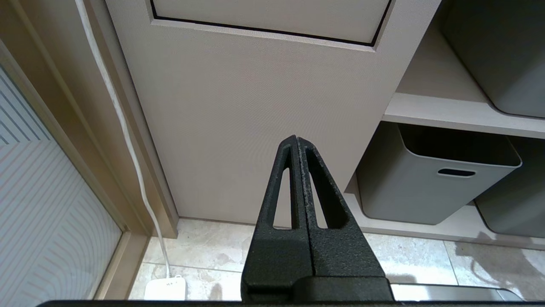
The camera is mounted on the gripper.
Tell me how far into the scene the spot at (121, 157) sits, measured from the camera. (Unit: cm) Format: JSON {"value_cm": 51.5}
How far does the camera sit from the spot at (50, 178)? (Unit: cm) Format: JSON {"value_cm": 40.1}
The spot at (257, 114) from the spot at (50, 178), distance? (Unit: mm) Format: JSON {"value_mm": 326}
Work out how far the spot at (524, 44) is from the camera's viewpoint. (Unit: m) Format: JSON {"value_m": 0.484}
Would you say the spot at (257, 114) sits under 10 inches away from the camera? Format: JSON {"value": false}
